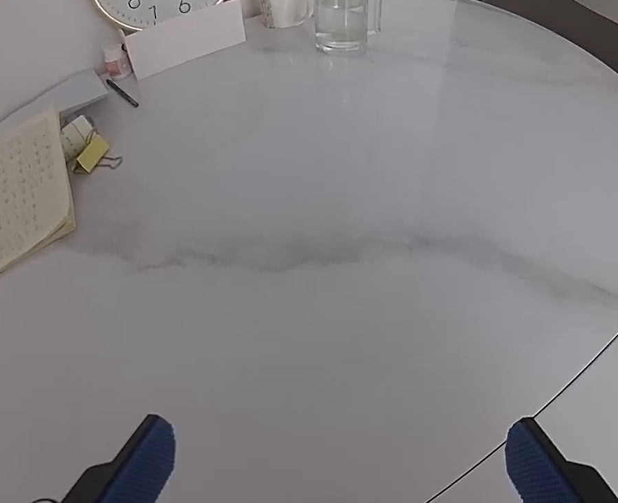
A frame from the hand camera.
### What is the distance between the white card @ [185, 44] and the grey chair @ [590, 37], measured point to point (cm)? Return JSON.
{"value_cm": 77.4}

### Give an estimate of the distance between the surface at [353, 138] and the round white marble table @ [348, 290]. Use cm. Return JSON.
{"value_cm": 20.5}

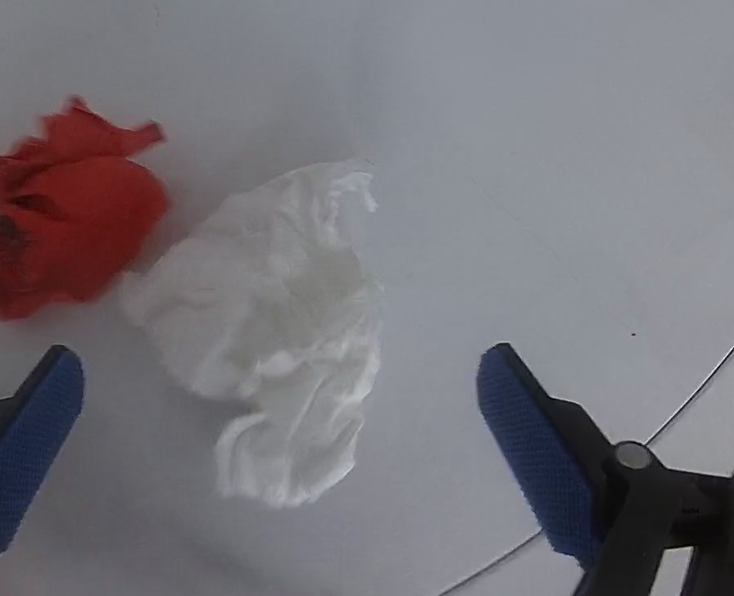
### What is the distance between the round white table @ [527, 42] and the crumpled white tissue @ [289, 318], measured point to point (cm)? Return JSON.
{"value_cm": 17.7}

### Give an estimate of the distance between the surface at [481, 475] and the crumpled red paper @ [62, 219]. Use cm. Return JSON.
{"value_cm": 16.2}

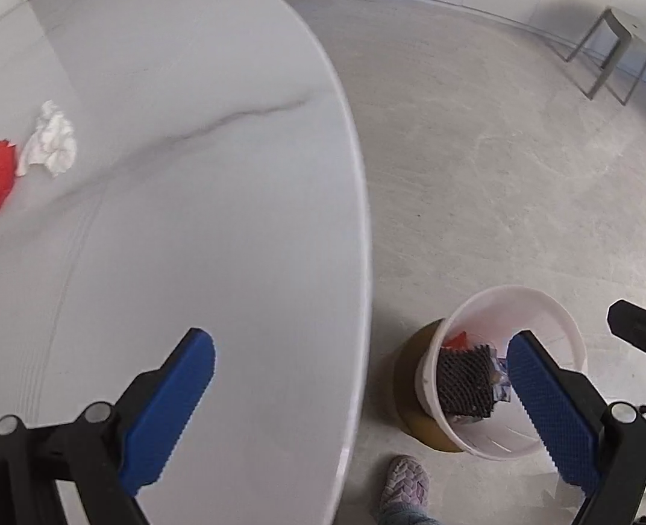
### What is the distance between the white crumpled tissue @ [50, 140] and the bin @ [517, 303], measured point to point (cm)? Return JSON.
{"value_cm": 64.2}

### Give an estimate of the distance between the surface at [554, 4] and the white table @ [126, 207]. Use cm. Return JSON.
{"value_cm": 209.3}

